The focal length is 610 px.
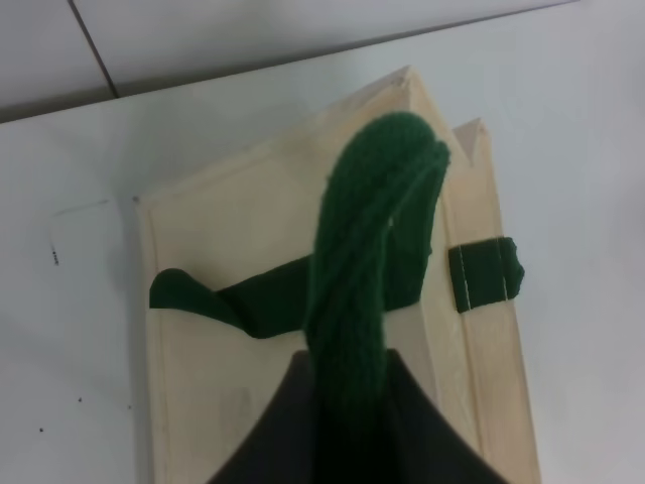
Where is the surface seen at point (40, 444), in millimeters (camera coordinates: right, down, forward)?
(-190, 131, 408)

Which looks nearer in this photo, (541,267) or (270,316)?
(270,316)

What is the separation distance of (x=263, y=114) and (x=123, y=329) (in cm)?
18.9

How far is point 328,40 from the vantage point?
0.522m

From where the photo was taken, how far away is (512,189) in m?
0.479

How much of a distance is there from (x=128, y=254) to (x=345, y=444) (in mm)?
373

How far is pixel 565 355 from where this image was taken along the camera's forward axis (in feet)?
1.500

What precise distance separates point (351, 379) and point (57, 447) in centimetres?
37.9

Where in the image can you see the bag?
(233, 232)

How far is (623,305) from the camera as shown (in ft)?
1.542

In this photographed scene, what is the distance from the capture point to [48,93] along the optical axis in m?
0.488

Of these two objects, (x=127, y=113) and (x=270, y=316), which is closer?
(x=270, y=316)

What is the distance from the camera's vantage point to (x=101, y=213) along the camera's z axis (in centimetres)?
44.3

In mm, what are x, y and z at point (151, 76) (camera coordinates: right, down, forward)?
(-144, -138, 502)

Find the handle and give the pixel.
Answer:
(369, 243)

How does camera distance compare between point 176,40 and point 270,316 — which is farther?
point 176,40

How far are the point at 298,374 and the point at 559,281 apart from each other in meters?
0.404

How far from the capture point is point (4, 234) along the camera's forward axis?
1.422 feet

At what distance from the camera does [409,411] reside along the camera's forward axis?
0.095 meters
